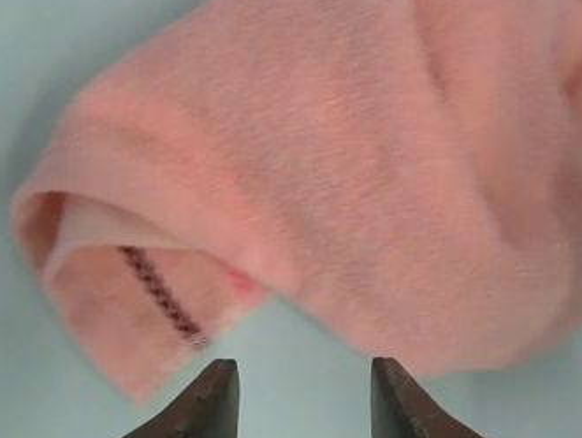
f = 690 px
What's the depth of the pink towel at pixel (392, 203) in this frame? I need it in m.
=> 0.254
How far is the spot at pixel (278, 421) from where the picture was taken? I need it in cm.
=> 27.3
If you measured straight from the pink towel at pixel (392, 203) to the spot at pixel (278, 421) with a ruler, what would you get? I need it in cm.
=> 9.9
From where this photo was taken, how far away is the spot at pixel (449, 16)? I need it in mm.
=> 279
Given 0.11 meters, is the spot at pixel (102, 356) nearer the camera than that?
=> No
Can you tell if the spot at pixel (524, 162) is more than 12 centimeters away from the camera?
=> Yes
